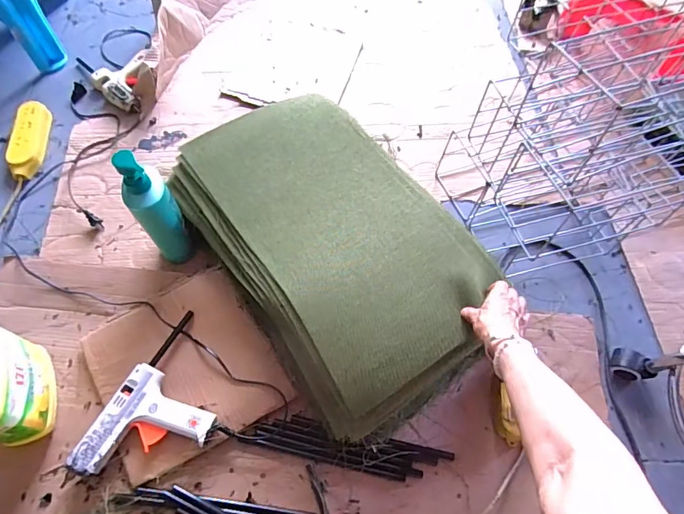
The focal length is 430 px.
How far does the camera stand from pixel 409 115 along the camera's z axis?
1029 millimetres

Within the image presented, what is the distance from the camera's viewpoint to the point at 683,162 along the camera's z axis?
698mm

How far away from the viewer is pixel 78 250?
838 millimetres

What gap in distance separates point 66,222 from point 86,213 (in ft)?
0.15

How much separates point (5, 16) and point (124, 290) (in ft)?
2.31

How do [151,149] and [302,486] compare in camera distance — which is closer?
[302,486]

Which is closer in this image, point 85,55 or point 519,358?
point 519,358

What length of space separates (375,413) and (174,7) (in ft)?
3.45

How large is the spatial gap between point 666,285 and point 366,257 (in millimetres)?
617

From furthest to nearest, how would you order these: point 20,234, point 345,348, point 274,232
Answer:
point 20,234 → point 274,232 → point 345,348

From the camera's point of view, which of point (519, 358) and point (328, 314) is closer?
point (519, 358)

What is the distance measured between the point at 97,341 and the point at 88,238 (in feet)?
0.76

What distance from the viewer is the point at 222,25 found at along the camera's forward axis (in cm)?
117.5

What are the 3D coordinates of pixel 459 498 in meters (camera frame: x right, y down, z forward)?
(0.181, 0.370, 0.662)

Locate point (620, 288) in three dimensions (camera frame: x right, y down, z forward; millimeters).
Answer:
(553, 62, 855)

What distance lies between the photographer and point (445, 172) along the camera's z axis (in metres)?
0.95

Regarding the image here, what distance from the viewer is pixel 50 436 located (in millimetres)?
681

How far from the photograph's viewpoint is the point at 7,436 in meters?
0.59

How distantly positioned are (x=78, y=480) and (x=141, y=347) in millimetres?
212

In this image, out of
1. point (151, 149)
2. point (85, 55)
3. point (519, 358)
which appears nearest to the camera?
point (519, 358)

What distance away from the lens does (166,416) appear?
2.177 ft

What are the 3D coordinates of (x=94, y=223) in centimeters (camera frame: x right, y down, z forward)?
(-49.2, -6.6, 85.6)

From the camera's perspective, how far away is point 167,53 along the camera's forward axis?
1.05 m
